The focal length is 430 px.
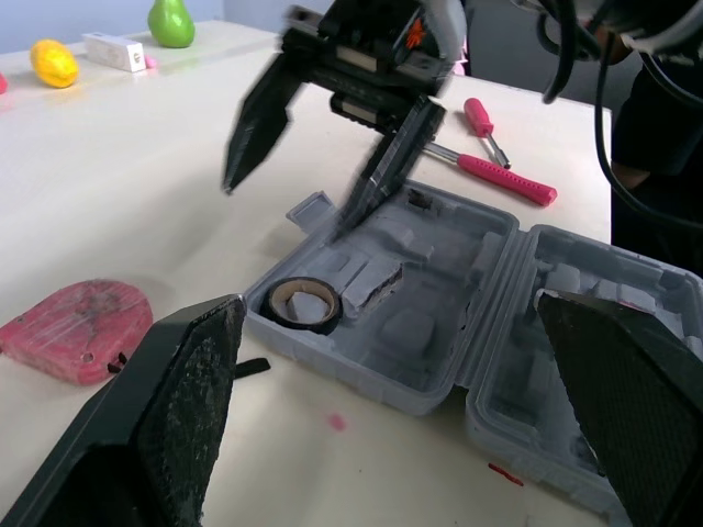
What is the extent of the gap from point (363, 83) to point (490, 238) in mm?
154

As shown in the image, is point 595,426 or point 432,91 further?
point 432,91

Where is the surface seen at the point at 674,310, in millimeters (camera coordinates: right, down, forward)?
(209, 26, 279)

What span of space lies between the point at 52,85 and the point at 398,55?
50.8 cm

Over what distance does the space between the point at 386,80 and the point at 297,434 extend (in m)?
0.158

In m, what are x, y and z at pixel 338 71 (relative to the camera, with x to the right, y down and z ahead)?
(-0.007, -0.088, 0.191)

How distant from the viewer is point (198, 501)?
0.238 feet

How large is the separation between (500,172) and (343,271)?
22.3 cm

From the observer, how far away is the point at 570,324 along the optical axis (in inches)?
3.52

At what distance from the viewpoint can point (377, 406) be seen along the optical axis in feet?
0.674

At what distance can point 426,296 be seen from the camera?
265 mm

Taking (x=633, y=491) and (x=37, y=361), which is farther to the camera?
(x=37, y=361)

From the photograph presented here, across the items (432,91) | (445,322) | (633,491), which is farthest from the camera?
(445,322)

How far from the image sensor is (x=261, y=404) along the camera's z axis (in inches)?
7.91

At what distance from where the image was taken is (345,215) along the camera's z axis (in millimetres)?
189

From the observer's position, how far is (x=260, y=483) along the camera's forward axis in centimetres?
17.2

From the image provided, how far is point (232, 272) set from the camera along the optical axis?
0.885ft

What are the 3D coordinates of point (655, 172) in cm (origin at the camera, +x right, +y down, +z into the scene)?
(56.2, -18.2, 79.9)

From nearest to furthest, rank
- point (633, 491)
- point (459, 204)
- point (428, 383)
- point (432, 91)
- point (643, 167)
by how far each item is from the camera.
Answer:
point (633, 491), point (432, 91), point (428, 383), point (459, 204), point (643, 167)

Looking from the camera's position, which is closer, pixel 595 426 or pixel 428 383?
pixel 595 426

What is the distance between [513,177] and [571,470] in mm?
289

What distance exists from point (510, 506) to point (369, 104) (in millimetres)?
182

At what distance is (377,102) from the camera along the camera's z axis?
0.629 ft
